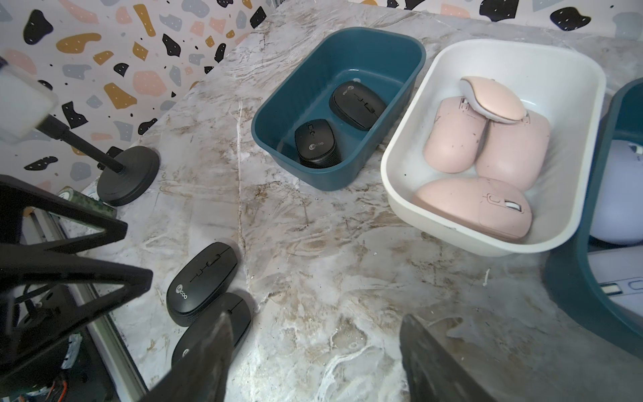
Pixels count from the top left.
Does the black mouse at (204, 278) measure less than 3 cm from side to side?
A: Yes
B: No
B
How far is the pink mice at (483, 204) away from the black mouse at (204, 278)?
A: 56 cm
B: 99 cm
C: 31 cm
C
